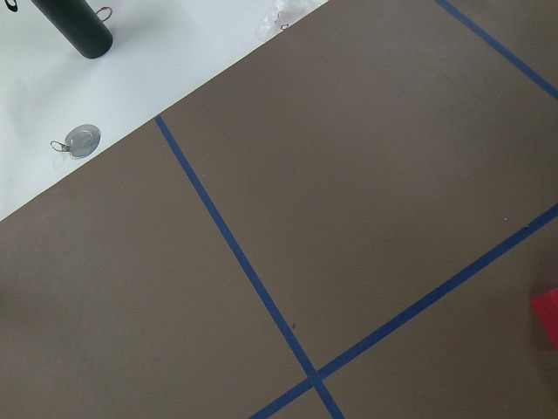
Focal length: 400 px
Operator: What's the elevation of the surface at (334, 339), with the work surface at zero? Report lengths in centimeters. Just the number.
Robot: 0.0
